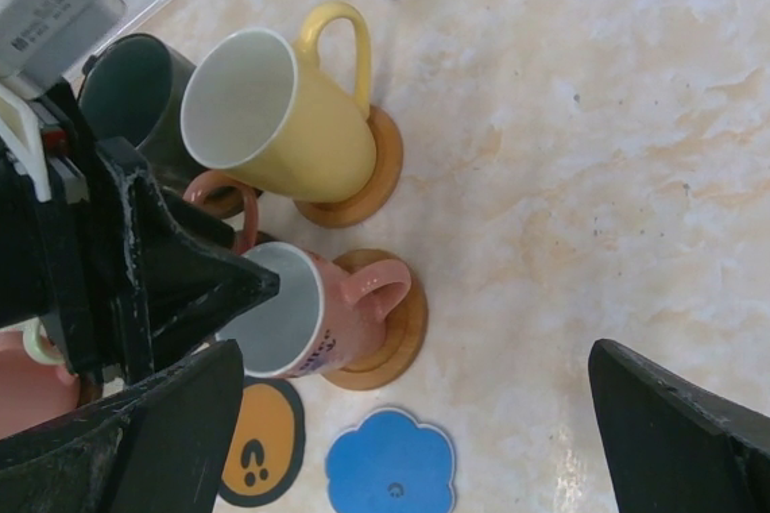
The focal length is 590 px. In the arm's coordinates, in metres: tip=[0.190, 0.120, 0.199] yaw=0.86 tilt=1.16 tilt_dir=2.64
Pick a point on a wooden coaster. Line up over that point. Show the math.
Wooden coaster: pixel (380, 367)
Where the gripper would land: (568, 387)
Error right in the image ≈ -0.112 m
Error up in the image ≈ 0.014 m
Image right, in the arm's axes = (cos(yaw), sin(yaw)) = (cos(0.86), sin(0.86)) = (0.652, 0.758)
Image up, in the arm's axes = (-sin(yaw), cos(yaw)) = (-0.758, 0.652)
Move = error right × image right + error up × image up = -0.112 × (0.652, 0.758) + 0.014 × (-0.758, 0.652) = (-0.084, -0.076) m
Target = tip + move = (0.190, 0.120) + (-0.084, -0.076) = (0.106, 0.044) m
Distance to move = √((-0.084)² + (-0.076)²) = 0.113 m
Lined up to begin with (within 0.02 m)? 0.113 ≥ 0.02, so no
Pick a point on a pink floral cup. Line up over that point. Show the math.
Pink floral cup: pixel (313, 330)
Where the gripper would land: (568, 387)
Error right in the image ≈ -0.105 m
Error up in the image ≈ 0.026 m
Image right, in the arm's axes = (cos(yaw), sin(yaw)) = (cos(0.86), sin(0.86)) = (0.652, 0.758)
Image up, in the arm's axes = (-sin(yaw), cos(yaw)) = (-0.758, 0.652)
Move = error right × image right + error up × image up = -0.105 × (0.652, 0.758) + 0.026 × (-0.758, 0.652) = (-0.088, -0.063) m
Target = tip + move = (0.190, 0.120) + (-0.088, -0.063) = (0.102, 0.057) m
Distance to move = √((-0.088)² + (-0.063)²) = 0.108 m
Lined up to begin with (within 0.02 m)? 0.108 ≥ 0.02, so no
